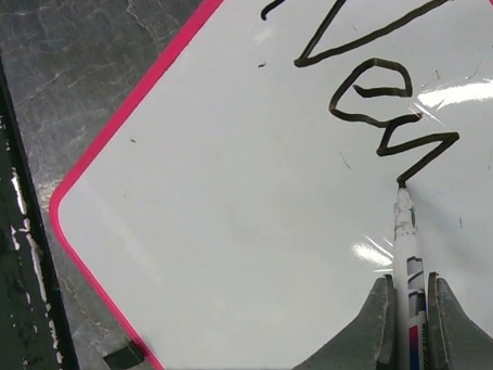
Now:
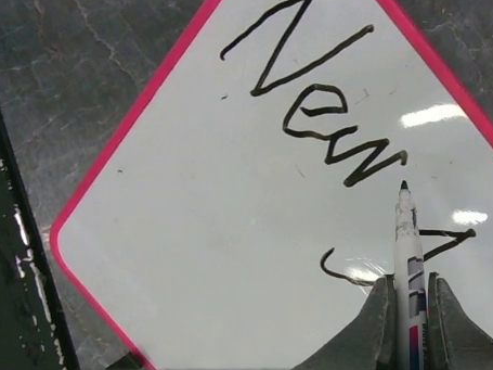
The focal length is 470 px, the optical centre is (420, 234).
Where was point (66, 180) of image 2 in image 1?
[71, 144]
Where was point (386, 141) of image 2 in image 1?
[455, 135]
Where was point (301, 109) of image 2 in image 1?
[355, 87]
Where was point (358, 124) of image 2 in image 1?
[423, 111]
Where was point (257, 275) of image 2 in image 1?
[283, 274]
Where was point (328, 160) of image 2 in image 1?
[381, 151]
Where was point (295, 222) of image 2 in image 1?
[333, 220]
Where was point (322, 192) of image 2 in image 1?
[367, 185]
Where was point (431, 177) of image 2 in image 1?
out of view
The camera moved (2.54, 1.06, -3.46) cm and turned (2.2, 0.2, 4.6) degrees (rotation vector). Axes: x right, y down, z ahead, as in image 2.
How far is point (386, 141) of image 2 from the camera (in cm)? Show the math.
Match in image 1: (455, 135)
Lens distortion: small
Corrected for the turn = (455, 135) rotated by (-2.2, -0.2, -4.6) degrees = (446, 151)
Disparity in x = 446 - 386 = 60 px
Pixels from centre = 446 - 420 = 26 px
Depth = (focal length * move right - pixels from centre * move ahead) / disparity = (470 * 2.54 - 26 * (-3.46)) / 60 = (1193.8 - (-89.96)) / 60 = 1283.76 / 60 = 21.4 cm
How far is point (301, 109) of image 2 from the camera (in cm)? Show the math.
Match in image 1: (355, 87)
Lens distortion: small
Corrected for the turn = (355, 87) rotated by (-2.2, -0.2, -4.6) degrees = (343, 112)
Disparity in x = 343 - 301 = 42 px
Pixels from centre = 343 - 420 = -77 px
Depth = (focal length * move right - pixels from centre * move ahead) / disparity = (470 * 2.54 - (-77) * (-3.46)) / 42 = (1193.8 - 266.42) / 42 = 927.38 / 42 = 22.1 cm
